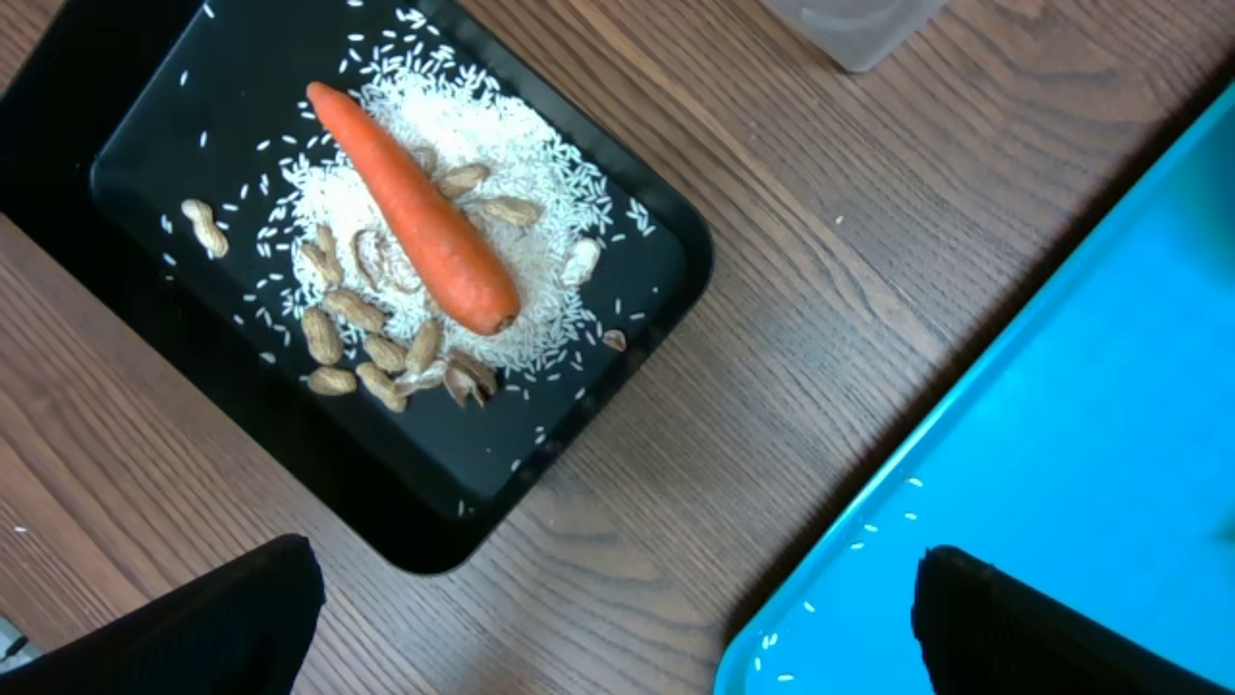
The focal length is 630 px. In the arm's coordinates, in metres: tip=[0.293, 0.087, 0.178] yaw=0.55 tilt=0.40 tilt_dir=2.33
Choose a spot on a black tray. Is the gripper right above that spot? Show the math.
Black tray: at (105, 163)
Where the gripper would land: (653, 402)
Gap right in the picture ≈ -0.256 m
Gap up in the picture ≈ 0.105 m
Picture right, in the arm's axes = (cos(yaw), sin(yaw)) = (cos(0.55), sin(0.55)) = (0.853, 0.523)
Picture up, in the arm's axes = (-sin(yaw), cos(yaw)) = (-0.523, 0.853)
Move = gap right × picture right + gap up × picture up = -0.256 × (0.853, 0.523) + 0.105 × (-0.523, 0.853) = (-0.273, -0.044) m
New position = tip + move = (0.293, 0.087) + (-0.273, -0.044) = (0.020, 0.043) m
Length of the move = √((-0.273)² + (-0.044)²) = 0.277 m
Lined up (within 0.02 m)? 0.277 ≥ 0.02, so no
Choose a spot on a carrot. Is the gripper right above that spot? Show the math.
Carrot: at (469, 282)
Where the gripper would land: (653, 402)
Gap right in the picture ≈ -0.068 m
Gap up in the picture ≈ 0.050 m
Picture right, in the arm's axes = (cos(yaw), sin(yaw)) = (cos(0.55), sin(0.55)) = (0.853, 0.523)
Picture up, in the arm's axes = (-sin(yaw), cos(yaw)) = (-0.523, 0.853)
Move = gap right × picture right + gap up × picture up = -0.068 × (0.853, 0.523) + 0.050 × (-0.523, 0.853) = (-0.084, 0.007) m
New position = tip + move = (0.293, 0.087) + (-0.084, 0.007) = (0.209, 0.094) m
Length of the move = √((-0.084)² + 0.007²) = 0.084 m
Lined up (within 0.02 m)? 0.084 ≥ 0.02, so no
